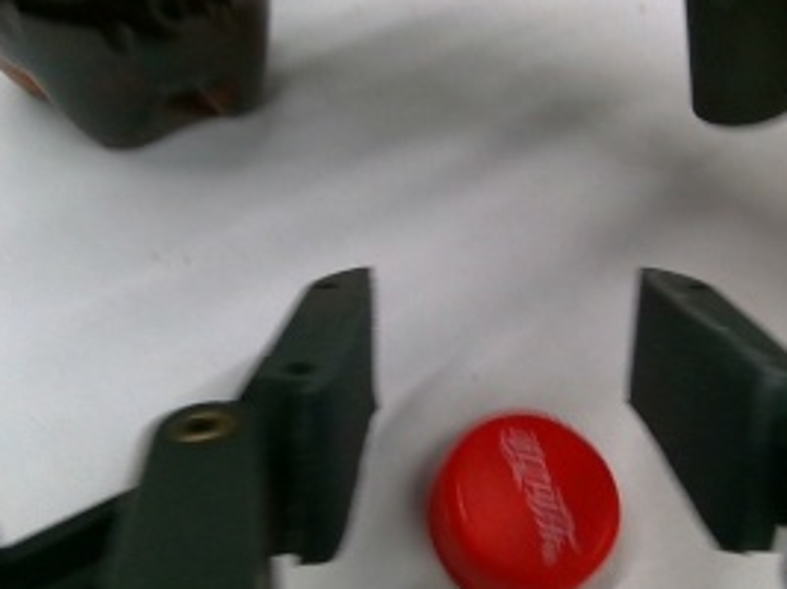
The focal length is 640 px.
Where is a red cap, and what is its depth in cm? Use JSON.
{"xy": [523, 508], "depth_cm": 10.6}
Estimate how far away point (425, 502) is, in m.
0.112
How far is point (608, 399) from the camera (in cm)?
12.9
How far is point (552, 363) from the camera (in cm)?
13.1
